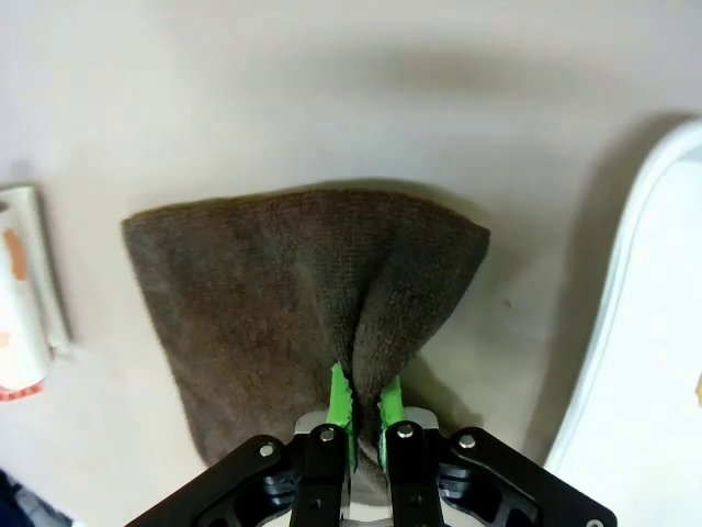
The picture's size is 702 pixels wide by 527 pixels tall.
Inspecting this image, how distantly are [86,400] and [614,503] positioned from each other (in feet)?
1.17

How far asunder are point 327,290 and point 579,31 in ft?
0.44

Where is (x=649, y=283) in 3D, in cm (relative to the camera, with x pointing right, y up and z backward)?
(12.1, -0.5, -13.1)

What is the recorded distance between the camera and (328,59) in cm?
13.2

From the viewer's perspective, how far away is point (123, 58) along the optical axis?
0.14 metres

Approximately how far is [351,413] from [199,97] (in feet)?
0.44

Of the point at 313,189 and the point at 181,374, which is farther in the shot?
the point at 181,374

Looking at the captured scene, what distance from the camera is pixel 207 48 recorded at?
13.8 cm

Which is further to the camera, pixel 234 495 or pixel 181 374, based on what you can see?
pixel 181 374

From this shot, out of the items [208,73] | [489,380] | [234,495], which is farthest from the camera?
[489,380]

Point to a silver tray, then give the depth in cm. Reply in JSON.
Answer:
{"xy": [642, 276], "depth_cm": 13.1}

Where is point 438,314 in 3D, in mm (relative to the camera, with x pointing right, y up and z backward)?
(30, -15, -134)

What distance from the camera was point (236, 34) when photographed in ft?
0.44

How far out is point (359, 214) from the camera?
135 mm

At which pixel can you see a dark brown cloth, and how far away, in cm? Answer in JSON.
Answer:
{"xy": [284, 296], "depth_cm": 15.2}

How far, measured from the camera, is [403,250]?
13.2 centimetres

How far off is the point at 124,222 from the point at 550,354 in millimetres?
203

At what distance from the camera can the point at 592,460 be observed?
0.533 feet

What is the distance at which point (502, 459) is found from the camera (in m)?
0.09
